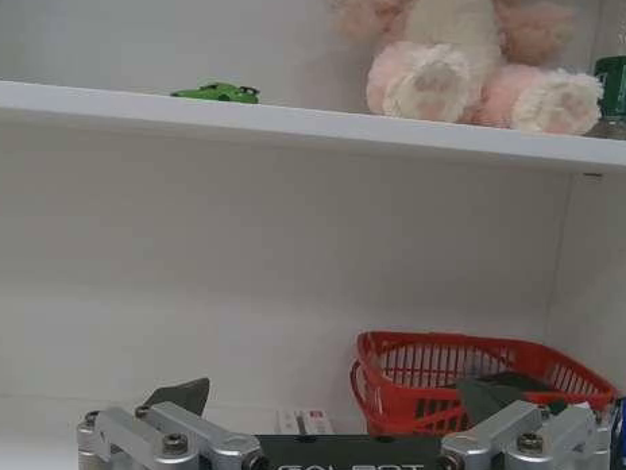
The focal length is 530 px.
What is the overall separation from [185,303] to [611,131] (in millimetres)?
491

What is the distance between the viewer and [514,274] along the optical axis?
2.195 ft

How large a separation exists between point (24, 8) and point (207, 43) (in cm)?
20.0

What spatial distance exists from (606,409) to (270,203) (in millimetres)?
401

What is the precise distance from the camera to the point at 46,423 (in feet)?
1.908

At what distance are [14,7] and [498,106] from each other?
52.0cm

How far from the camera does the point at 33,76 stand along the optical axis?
597 mm

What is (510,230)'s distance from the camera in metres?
0.661

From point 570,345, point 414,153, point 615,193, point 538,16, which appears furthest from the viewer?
point 570,345

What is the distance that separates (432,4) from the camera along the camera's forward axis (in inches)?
20.18

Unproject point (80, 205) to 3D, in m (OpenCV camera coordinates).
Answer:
(-0.270, -0.033, 0.616)

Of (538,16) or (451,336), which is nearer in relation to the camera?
(538,16)

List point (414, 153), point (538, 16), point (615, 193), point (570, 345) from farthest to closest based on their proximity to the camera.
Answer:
point (570, 345) → point (615, 193) → point (538, 16) → point (414, 153)

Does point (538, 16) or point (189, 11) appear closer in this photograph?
point (538, 16)

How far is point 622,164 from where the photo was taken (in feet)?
1.354

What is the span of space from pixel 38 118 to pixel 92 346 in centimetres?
29.6

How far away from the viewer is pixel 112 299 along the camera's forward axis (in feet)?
2.070

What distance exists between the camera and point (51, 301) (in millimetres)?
626

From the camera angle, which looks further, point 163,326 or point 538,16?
point 163,326

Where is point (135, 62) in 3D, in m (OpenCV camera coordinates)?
(-0.199, -0.192, 0.605)

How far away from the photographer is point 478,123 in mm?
507

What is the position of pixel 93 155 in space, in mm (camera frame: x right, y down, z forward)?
(-251, -90, 610)

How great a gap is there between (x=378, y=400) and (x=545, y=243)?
31.2 centimetres
